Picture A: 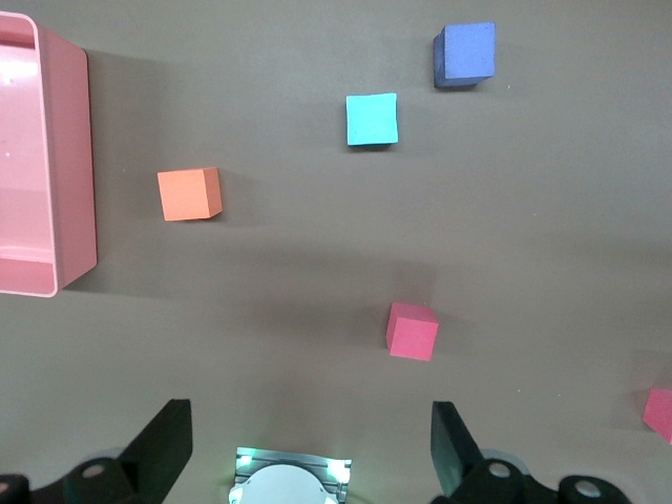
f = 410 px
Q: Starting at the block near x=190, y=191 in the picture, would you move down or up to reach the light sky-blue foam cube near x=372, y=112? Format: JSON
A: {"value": "up"}
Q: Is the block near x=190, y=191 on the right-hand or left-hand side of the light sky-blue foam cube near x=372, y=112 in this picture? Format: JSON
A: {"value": "left"}
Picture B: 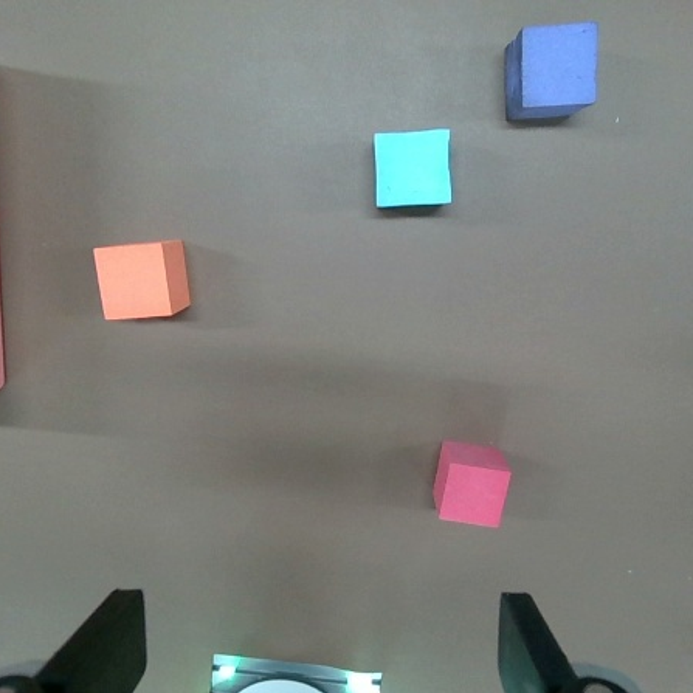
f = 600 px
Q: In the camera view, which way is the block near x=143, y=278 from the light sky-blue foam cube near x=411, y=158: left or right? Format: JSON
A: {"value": "left"}
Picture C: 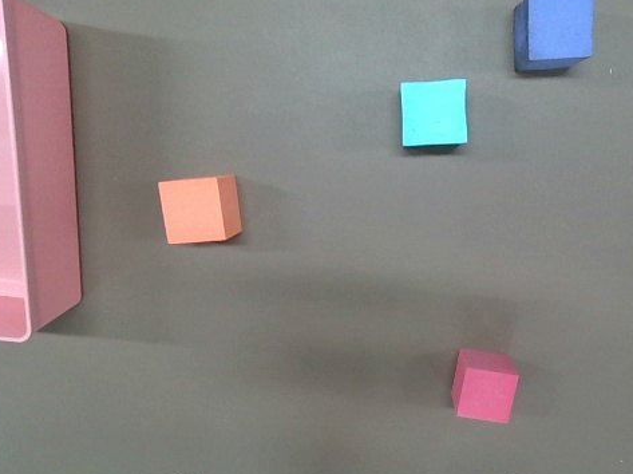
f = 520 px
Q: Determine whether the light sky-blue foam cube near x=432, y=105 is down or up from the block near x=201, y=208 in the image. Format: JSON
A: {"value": "up"}
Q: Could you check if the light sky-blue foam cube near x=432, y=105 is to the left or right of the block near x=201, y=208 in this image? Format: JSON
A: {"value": "right"}
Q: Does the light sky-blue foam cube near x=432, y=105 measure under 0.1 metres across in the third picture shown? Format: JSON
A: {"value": true}
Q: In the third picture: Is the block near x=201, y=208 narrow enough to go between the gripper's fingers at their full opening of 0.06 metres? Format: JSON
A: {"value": false}
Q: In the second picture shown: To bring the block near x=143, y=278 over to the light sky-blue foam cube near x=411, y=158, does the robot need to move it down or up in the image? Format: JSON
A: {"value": "up"}
